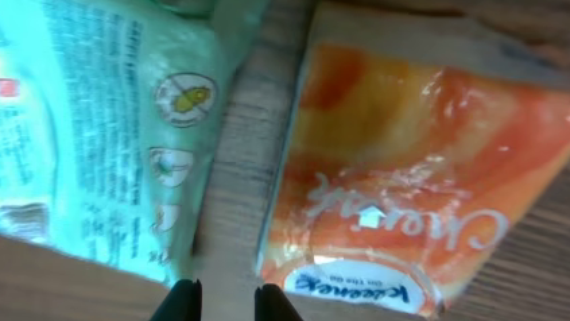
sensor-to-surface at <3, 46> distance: 79 mm
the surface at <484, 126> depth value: 82 mm
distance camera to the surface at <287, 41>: 103 mm
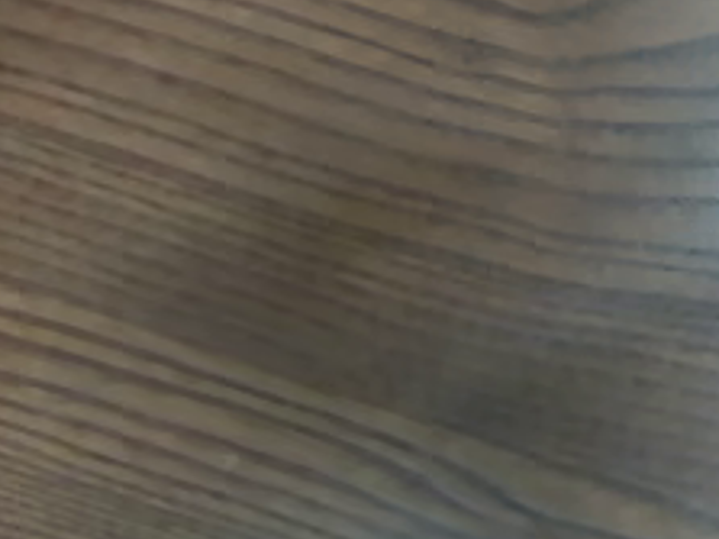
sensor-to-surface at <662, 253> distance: 231 mm
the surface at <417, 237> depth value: 246 mm
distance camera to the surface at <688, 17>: 225 mm
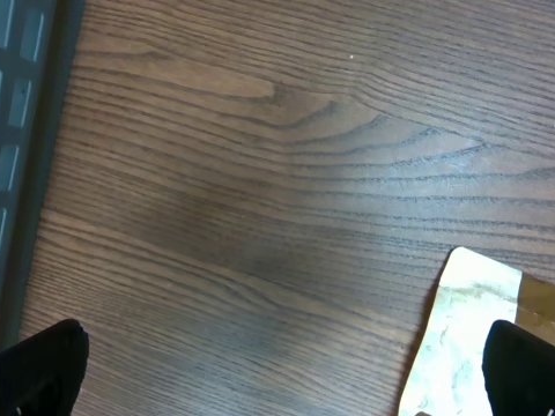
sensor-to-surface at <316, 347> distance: 245 mm
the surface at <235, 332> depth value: 250 mm
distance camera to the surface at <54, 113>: 249 mm
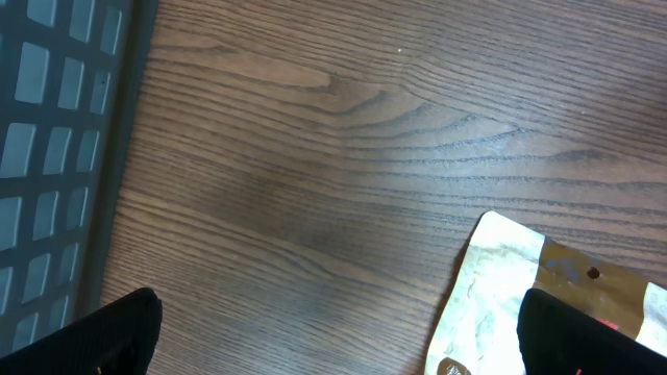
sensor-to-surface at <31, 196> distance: 170 mm
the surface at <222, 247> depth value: 254 mm
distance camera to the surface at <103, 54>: 195 mm
